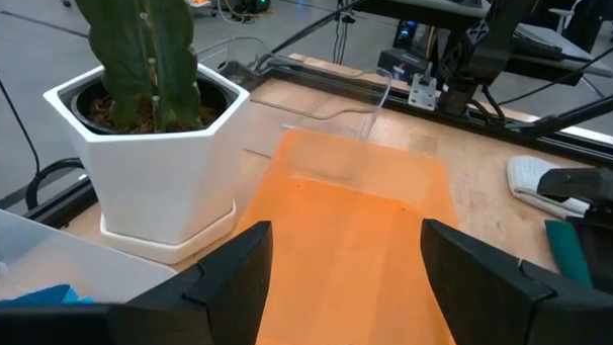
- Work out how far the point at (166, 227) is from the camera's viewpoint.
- 27.1 cm
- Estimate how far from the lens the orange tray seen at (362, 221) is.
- 37.1 cm
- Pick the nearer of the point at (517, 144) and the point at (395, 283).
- the point at (395, 283)
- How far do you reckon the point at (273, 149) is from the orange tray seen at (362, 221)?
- 16.7 cm
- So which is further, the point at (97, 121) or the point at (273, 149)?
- the point at (273, 149)
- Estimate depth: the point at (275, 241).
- 33.3 cm
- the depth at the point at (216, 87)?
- 29.4 cm
